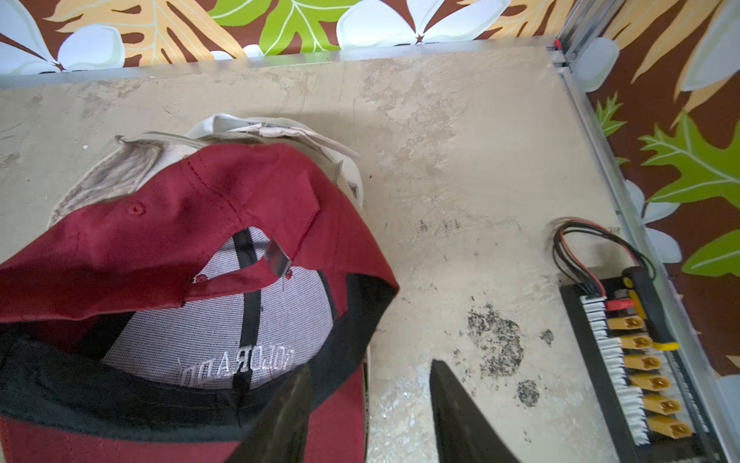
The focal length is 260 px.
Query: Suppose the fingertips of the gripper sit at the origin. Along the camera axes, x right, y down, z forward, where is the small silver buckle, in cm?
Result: (-5.3, -3.7, 5.7)
